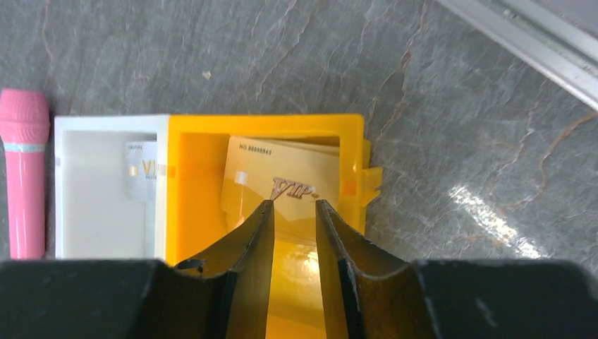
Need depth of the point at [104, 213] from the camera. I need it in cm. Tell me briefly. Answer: I'd estimate 27.1 cm.
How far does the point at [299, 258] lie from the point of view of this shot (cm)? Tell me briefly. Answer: 22.8 cm, roughly.
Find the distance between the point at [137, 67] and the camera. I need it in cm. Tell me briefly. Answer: That's 30.9 cm.
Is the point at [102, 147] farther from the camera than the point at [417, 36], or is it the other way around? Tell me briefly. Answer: The point at [102, 147], by depth.
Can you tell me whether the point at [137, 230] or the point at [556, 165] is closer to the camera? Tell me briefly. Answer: The point at [556, 165], I think.
